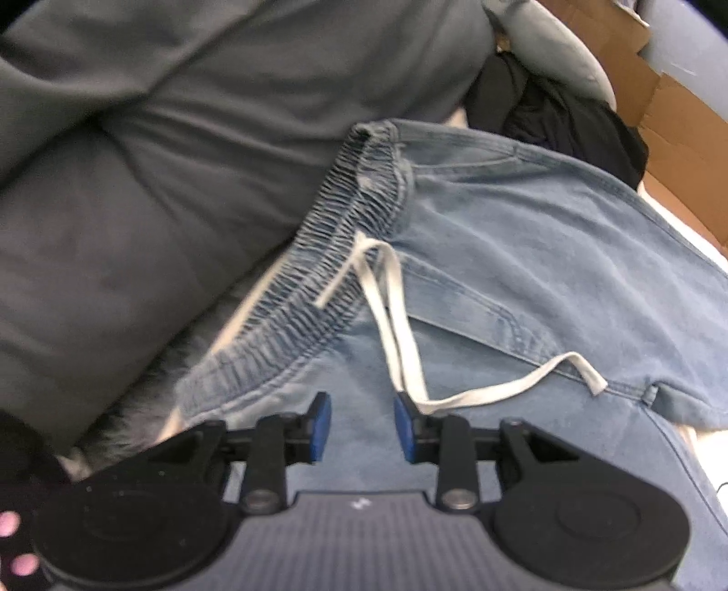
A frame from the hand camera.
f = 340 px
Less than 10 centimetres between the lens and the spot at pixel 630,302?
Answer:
no
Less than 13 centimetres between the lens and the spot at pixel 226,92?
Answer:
no
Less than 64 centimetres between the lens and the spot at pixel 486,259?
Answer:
yes
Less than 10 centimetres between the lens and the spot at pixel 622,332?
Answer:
no
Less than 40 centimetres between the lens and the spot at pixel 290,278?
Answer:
yes
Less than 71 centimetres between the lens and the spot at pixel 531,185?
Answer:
yes
